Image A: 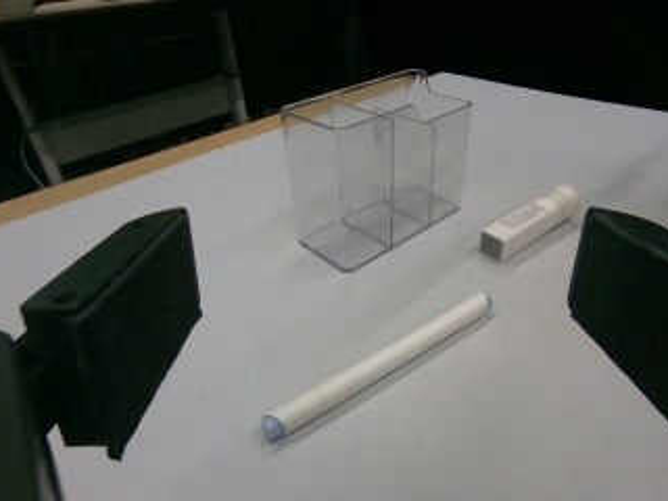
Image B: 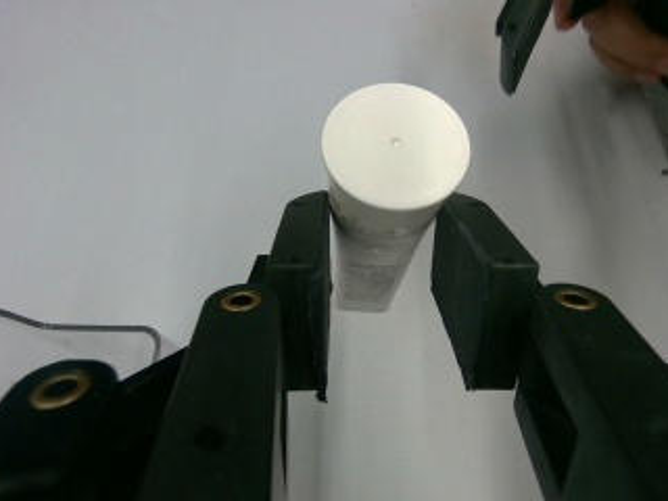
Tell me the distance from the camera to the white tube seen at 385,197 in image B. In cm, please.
8.5
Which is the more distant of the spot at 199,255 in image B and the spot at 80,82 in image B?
spot at 80,82 in image B
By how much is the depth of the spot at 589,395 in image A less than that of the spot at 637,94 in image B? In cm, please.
4.7
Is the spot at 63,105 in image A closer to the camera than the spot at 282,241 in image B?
No.
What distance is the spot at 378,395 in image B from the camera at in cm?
21.1
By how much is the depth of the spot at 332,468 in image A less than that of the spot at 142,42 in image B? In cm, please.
15.2
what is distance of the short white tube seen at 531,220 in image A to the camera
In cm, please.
31.1
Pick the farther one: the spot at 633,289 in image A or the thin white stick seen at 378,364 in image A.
thin white stick seen at 378,364 in image A
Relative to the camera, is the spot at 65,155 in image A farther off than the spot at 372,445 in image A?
Yes.
